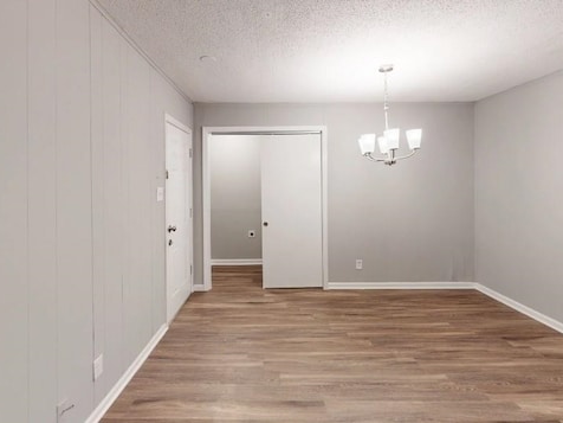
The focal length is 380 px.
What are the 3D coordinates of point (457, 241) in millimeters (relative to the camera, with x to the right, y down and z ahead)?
(2350, 397, 5183)

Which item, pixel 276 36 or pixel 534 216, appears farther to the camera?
pixel 534 216

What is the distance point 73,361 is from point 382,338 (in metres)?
2.55

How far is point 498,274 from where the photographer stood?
4720mm

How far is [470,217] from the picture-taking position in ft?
17.0

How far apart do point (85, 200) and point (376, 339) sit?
2670 millimetres

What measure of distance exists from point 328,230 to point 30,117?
4.00 meters

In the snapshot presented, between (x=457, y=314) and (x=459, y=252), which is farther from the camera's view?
(x=459, y=252)

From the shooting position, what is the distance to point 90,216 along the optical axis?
6.97ft

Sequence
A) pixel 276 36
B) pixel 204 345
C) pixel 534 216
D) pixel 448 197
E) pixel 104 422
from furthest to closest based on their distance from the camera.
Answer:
pixel 448 197 → pixel 534 216 → pixel 204 345 → pixel 276 36 → pixel 104 422

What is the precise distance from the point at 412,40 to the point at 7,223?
9.26ft

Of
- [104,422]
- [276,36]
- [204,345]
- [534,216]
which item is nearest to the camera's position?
[104,422]

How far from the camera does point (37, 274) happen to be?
5.29 ft

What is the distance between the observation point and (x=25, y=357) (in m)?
1.53

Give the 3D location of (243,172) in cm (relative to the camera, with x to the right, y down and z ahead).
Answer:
(-71, -71, 693)

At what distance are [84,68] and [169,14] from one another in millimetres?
665

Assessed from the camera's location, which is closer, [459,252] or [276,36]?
[276,36]

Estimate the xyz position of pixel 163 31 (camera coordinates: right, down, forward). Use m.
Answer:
(-0.82, -1.24, 2.61)

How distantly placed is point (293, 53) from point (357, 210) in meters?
2.58

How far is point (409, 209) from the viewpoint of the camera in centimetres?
517

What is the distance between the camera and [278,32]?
2.67 metres

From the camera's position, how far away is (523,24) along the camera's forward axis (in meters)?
2.62

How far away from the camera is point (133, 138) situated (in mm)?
2806
